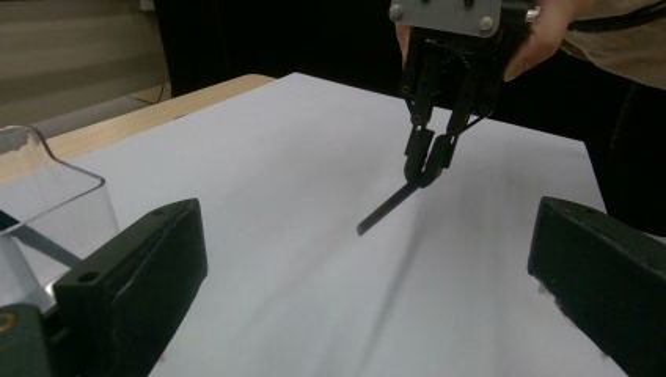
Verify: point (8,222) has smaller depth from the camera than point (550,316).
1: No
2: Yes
2: Yes
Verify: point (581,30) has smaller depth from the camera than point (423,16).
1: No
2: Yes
1: No
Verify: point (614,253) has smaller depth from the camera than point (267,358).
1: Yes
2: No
1: Yes
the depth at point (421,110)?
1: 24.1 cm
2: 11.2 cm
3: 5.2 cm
1: 24.1 cm
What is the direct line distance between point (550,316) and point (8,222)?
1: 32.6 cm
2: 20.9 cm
1: 32.6 cm
